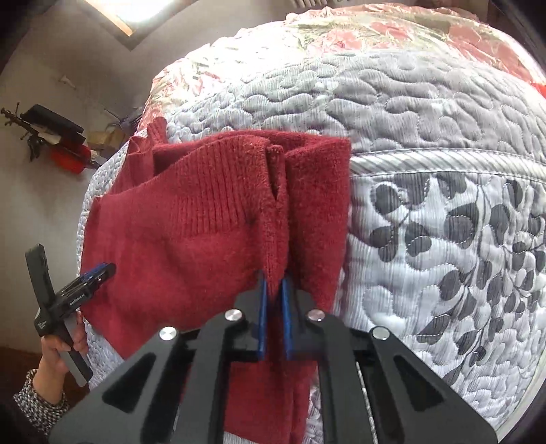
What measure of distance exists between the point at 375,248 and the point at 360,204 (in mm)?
29

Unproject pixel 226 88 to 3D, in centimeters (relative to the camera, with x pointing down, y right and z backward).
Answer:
(-15.0, -5.1, -19.1)

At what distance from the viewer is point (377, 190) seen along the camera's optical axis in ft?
0.382

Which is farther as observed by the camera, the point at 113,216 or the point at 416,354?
the point at 113,216

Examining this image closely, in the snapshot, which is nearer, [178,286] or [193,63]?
[178,286]

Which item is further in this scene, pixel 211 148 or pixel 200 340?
pixel 211 148

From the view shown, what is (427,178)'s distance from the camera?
3.89 inches

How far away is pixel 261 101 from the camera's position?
0.158 meters

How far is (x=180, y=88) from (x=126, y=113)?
5.711 ft

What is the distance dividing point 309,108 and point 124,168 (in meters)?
0.296

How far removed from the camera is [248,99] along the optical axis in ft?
0.542

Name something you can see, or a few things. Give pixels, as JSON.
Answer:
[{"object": "floral pink cover", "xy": [358, 37]}, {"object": "bedspread", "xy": [460, 238]}, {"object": "speckled sleeve", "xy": [37, 399]}]

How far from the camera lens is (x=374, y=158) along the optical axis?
117 millimetres

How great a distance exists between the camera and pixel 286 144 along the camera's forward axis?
0.138 meters

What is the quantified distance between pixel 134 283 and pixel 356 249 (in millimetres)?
241

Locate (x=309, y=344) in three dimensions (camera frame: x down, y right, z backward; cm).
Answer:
(4.6, 1.4, -7.2)

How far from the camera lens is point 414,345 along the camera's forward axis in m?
0.099

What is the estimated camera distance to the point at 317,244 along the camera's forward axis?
0.387 ft
